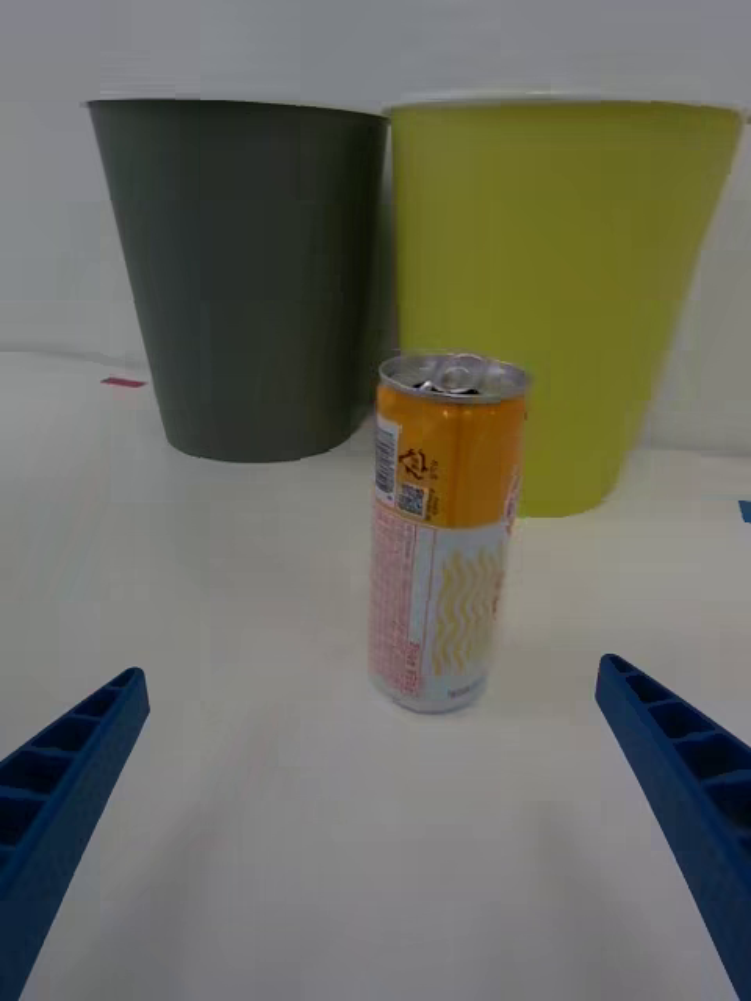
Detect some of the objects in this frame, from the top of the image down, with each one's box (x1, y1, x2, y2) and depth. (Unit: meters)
- yellow-green bin: [391, 95, 743, 516], 0.308 m
- dark gray bin: [89, 100, 386, 461], 0.361 m
- orange and white can: [369, 353, 529, 712], 0.188 m

